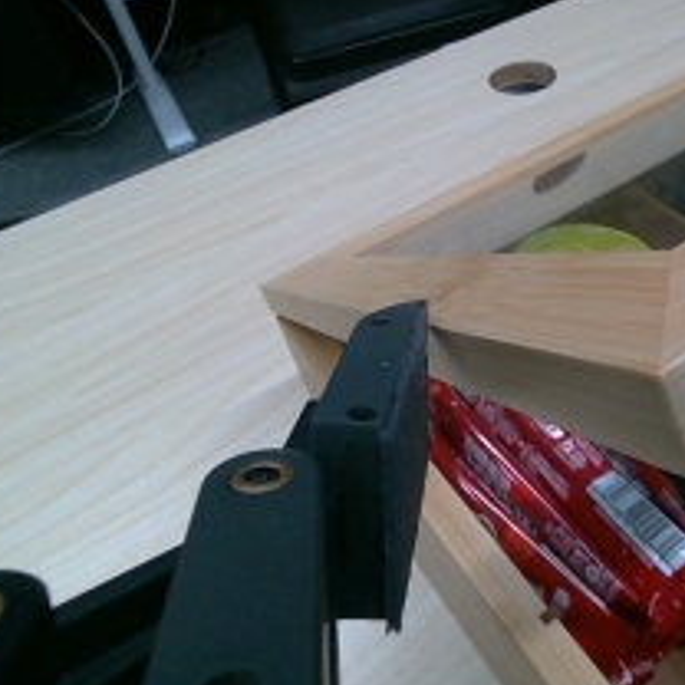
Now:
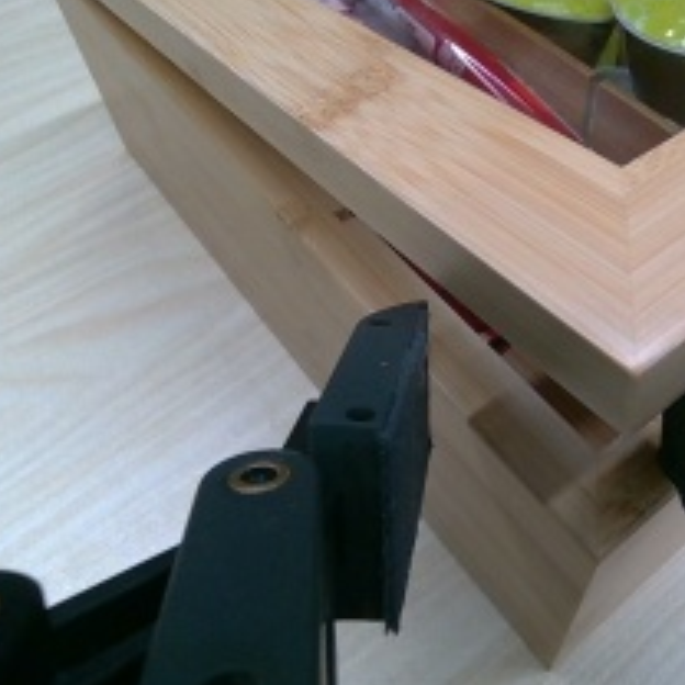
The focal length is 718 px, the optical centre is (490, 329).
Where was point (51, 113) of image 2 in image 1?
[264, 393]
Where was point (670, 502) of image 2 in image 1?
on the gripper
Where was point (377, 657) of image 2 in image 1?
out of view
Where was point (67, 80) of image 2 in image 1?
[274, 358]
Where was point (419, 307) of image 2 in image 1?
on the gripper
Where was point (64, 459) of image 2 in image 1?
out of view
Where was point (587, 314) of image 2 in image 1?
moved
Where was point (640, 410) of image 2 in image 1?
on the gripper
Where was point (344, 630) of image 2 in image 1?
out of view
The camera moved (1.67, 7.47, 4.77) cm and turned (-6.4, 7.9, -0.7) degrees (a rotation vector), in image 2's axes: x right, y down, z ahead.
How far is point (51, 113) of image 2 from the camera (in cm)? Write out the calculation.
Match in image 1: (264, 393)
Lens distortion: small
With the camera's turn undone = (264, 393) rotated by (6.4, -7.9, 0.7) degrees = (150, 310)
Shift in y = 310 - 113 = 197 px
Pixels from centre = 310 - 329 = -19 px
Depth = (focal length · move down - pixels from centre · move ahead) / shift = (718 · 7.47 - (-19) · 4.77) / 197 = (5363.46 - (-90.63)) / 197 = 5454.09 / 197 = 27.7 cm
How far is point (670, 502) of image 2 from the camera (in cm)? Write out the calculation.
Match in image 1: it moves with the camera, so can't triangulate
Estimated depth ≈ 10.0 cm
